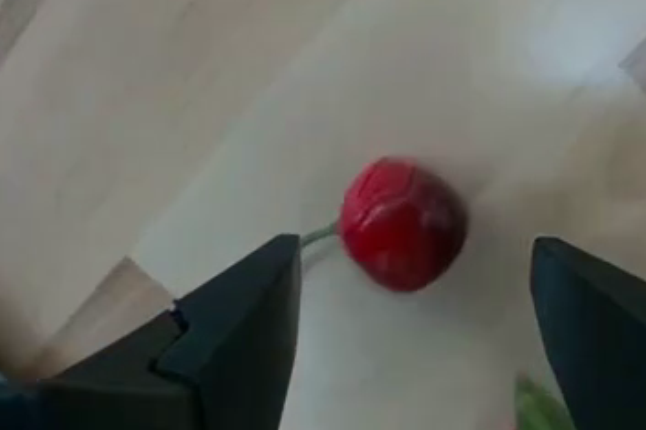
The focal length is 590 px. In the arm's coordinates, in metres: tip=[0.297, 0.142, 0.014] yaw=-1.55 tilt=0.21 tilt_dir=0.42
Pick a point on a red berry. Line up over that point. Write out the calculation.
Red berry: pixel (399, 224)
Where the gripper would land: (418, 260)
Offset right in the picture ≈ -0.004 m
Offset up in the picture ≈ 0.009 m
Picture right, in the arm's axes = (cos(yaw), sin(yaw)) = (cos(-1.55), sin(-1.55)) = (0.021, -1.000)
Picture up, in the arm's axes = (-sin(yaw), cos(yaw)) = (1.000, 0.021)
Move = offset right * picture right + offset up * picture up = -0.004 * (0.021, -1.000) + 0.009 * (1.000, 0.021) = (0.009, 0.004) m
Goal = tip + move = (0.297, 0.142) + (0.009, 0.004) = (0.306, 0.146) m
Length of the move = sqrt(0.009^2 + 0.004^2) = 0.010 m
Lined up before moving (within 0.02 m)? 0.010 < 0.02, so yes
